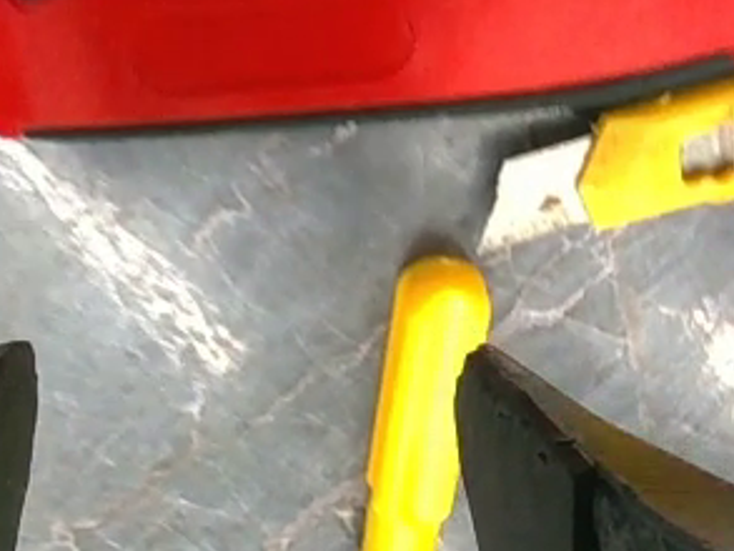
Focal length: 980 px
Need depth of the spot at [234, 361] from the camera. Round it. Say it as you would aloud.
Twenty centimetres.
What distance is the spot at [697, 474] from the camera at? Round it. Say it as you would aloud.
Ten centimetres.
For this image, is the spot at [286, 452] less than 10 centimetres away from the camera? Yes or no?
No.
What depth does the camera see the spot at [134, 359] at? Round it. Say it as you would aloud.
Twenty centimetres.
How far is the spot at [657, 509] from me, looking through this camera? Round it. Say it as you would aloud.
Nine centimetres.
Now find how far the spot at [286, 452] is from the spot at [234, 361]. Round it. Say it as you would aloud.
Three centimetres.
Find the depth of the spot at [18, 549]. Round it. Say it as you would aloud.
Twenty-two centimetres.
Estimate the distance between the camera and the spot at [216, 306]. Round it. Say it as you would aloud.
Twenty centimetres.
